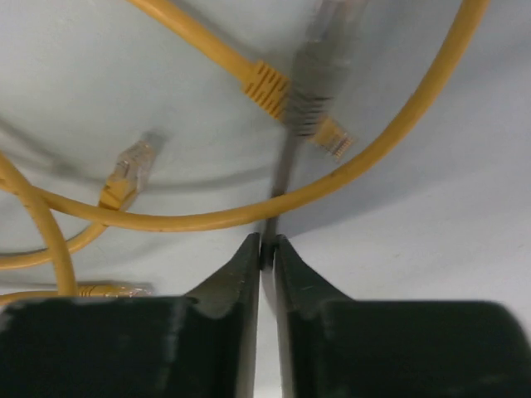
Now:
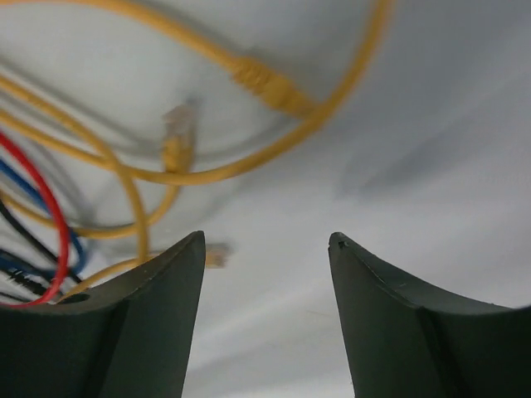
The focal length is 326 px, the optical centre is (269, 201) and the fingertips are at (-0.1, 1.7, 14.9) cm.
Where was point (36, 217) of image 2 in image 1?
out of view
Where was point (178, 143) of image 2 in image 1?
[127, 186]
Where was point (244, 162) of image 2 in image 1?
[215, 217]
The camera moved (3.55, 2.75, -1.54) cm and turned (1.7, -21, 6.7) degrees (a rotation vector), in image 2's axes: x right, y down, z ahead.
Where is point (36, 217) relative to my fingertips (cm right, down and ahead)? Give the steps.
Same point in image 1: out of view, so can't triangulate
Depth by eye: about 22.0 cm
Right of the camera: about -15.9 cm
Down from the camera: about 1.1 cm
From the fingertips = (right, down, depth) - fingertips = (-15.9, 1.1, 22.0) - (-0.1, 1.7, 14.9) = (-15.8, -0.6, 7.1) cm
Between the fingers? no
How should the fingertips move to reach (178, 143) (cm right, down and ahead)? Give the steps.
Same point in image 1: (127, 186)
Lens distortion: small
Without the rotation = (127, 186) rotated by (-1.7, 21, -6.7) degrees = (254, 205)
Parallax in x = 254 - 178 = 76 px
Pixels from centre = 254 - 269 = -15 px
Depth = (focal length * move right - pixels from centre * move ahead) / parallax = (326 * 3.55 - (-15) * (-1.54)) / 76 = (1157.3 - 23.1) / 76 = 1134.2 / 76 = 14.9 cm
Right of the camera = (x - centre x) * depth / focal length = (178 - 269) * 14.9 / 326 = -4.2 cm
Down from the camera = (y - centre y) * depth / focal length = (143 - 201) * 14.9 / 326 = -2.7 cm
From the fingertips = (right, down, depth) - fingertips = (-4.2, -2.7, 14.9) - (-0.1, 1.7, 14.9) = (-4.1, -4.4, 0.0) cm
Between the fingers? no
